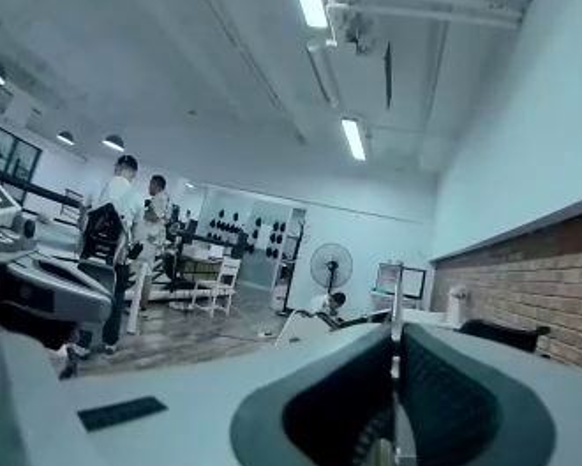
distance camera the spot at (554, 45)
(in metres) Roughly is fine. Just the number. 0.56
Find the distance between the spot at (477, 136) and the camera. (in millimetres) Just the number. 1798
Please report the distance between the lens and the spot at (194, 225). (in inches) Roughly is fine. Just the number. 242
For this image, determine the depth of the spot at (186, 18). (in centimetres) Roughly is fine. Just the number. 287
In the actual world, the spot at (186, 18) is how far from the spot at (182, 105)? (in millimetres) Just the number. 2502
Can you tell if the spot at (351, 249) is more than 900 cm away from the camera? no
